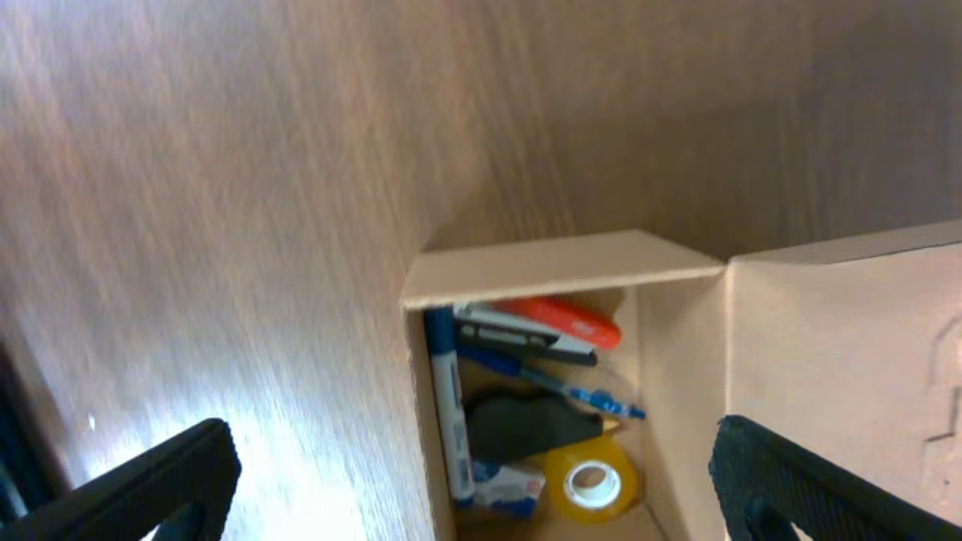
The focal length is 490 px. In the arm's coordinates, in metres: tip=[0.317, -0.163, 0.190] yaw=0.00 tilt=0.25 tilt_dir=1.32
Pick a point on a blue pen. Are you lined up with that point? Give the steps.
Blue pen: at (496, 361)
Going straight down, the gripper lands at: (463, 301)
Gap right in the picture ≈ 0.023 m
Gap up in the picture ≈ -0.064 m
Picture right, in the arm's axes = (cos(yaw), sin(yaw)) = (cos(0.00), sin(0.00)) = (1.000, 0.000)
Picture up, in the arm's axes = (-sin(yaw), cos(yaw)) = (0.000, 1.000)
Move = gap right · picture right + gap up · picture up = 0.023 · (1.000, 0.000) + (-0.064) · (0.000, 1.000) = (0.023, -0.064) m
Target = tip + move = (0.317, -0.163) + (0.023, -0.064) = (0.340, -0.227) m
Distance to move = √(0.023² + (-0.064)²) = 0.068 m
Lined up (within 0.02 m)? 0.068 ≥ 0.02, so no
